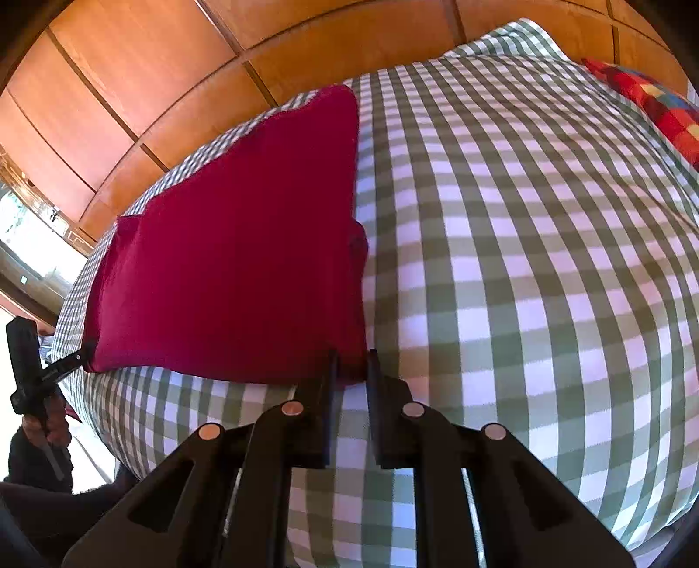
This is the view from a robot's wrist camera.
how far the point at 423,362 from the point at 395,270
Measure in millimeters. Just about 57 millimeters.
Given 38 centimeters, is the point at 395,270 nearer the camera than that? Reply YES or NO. YES
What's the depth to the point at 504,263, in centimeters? I'd estimate 13.0 centimeters.
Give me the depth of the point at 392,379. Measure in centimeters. Looks like 9.7 centimeters.
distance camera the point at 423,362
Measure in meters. It's 0.122 meters away.
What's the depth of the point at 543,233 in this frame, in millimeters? About 128 millimeters.
